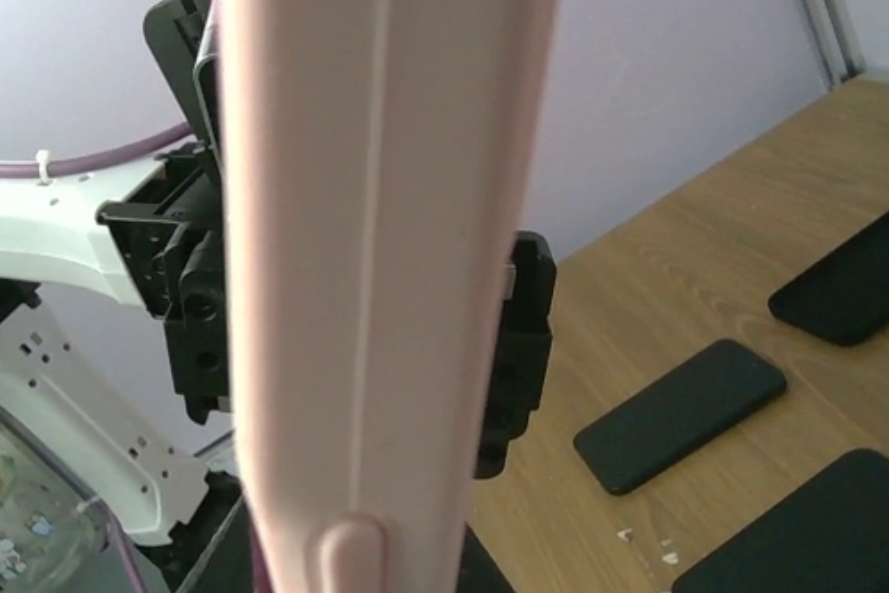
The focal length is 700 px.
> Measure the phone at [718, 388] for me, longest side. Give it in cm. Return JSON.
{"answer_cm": 14.7}
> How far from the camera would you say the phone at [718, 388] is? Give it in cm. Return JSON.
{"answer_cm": 50.4}
